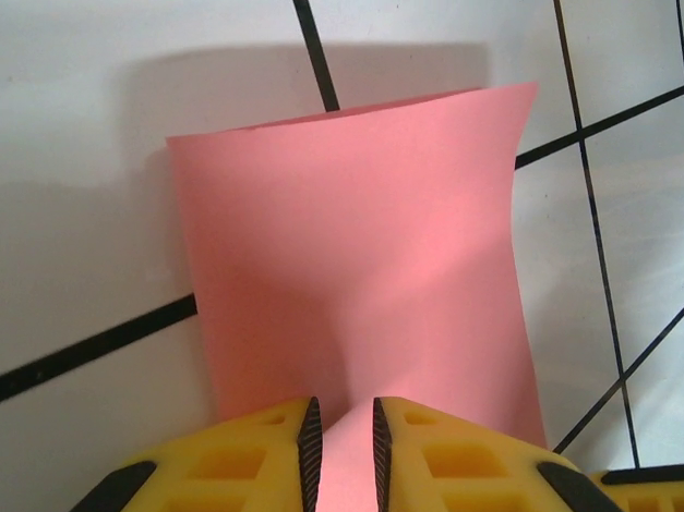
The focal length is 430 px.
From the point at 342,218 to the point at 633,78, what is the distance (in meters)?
0.154

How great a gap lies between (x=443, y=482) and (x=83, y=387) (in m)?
0.059

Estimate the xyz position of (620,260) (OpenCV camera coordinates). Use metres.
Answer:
(0.110, 0.002, 0.171)

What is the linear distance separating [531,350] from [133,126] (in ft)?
0.422

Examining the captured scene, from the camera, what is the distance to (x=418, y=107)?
10.7cm

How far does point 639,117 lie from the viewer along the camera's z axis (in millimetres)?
177

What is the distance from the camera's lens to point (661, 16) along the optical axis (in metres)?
0.186

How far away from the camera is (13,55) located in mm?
65

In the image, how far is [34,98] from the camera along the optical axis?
67 millimetres

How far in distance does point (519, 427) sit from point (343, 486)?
0.068 meters

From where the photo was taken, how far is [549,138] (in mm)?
142

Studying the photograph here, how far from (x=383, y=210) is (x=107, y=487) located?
7.4cm

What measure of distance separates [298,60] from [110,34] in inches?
1.41

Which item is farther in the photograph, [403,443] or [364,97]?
[364,97]

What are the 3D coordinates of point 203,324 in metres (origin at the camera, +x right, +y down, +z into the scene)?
(-0.026, 0.013, 0.082)

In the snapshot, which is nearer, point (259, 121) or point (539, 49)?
point (259, 121)

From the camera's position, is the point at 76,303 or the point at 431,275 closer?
the point at 76,303

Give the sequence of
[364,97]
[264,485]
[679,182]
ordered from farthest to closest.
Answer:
1. [679,182]
2. [364,97]
3. [264,485]

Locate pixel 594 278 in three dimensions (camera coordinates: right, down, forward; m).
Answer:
(0.094, 0.008, 0.160)

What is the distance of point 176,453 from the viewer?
6.6 cm

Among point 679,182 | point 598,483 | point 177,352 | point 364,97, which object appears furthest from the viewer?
point 679,182

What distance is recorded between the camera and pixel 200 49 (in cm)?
8.0

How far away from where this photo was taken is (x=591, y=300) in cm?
15.9
